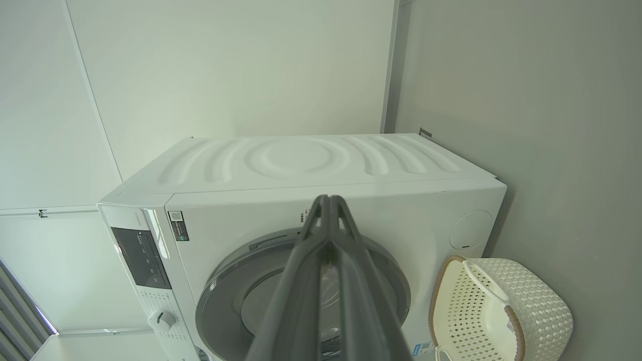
How far away from the viewer does point (338, 180) sit?
A) 5.0 inches
B) 12.7 inches
C) 20.3 inches
D) 7.9 inches
Answer:
C
How far away from the viewer does point (425, 338) sit?
A) 90.3 inches
B) 49.4 inches
C) 27.0 inches
D) 165.1 inches
Answer:
C
How far away from the viewer does point (469, 244) sit?
A) 45.0 inches
B) 21.8 inches
C) 92.7 inches
Answer:
B
How far away from the viewer does point (461, 254) sit?
A) 47.2 inches
B) 10.5 inches
C) 100.1 inches
D) 22.3 inches
Answer:
D
How far away from the viewer does point (512, 342) sit?
A) 6.7 inches
B) 20.1 inches
C) 3.8 inches
D) 11.6 inches
Answer:
B
How far away from the viewer does point (573, 89) sit?
A) 15.6 inches
B) 7.4 inches
Answer:
A
From the camera, how far is point (93, 324)?
A) 24.3 inches
B) 83.3 inches
C) 154.2 inches
D) 45.0 inches
Answer:
D
